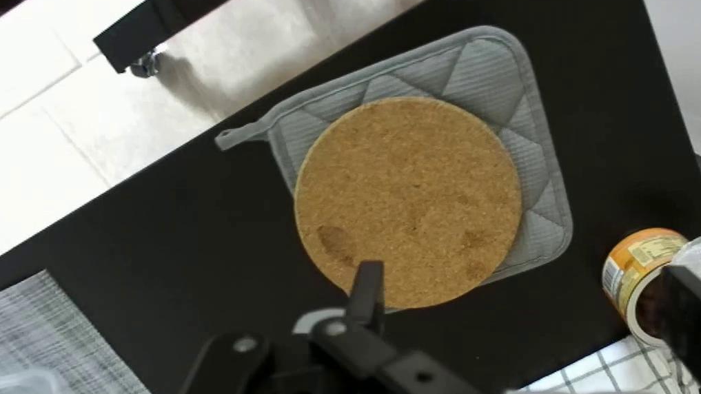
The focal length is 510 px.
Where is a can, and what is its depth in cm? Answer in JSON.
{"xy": [637, 259], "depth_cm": 41.3}
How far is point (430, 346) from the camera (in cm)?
48.1
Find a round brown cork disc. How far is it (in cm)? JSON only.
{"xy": [407, 193], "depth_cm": 40.0}
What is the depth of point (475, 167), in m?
0.393
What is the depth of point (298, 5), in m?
1.053
